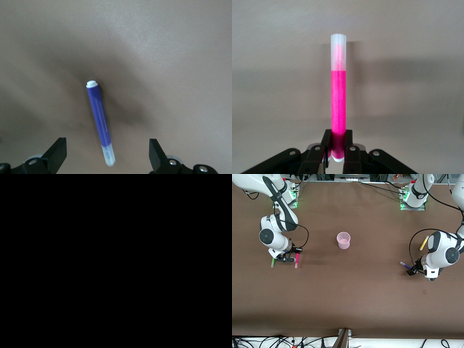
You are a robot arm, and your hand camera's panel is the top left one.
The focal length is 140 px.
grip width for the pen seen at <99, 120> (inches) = 0.6
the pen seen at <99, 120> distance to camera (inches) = 7.7
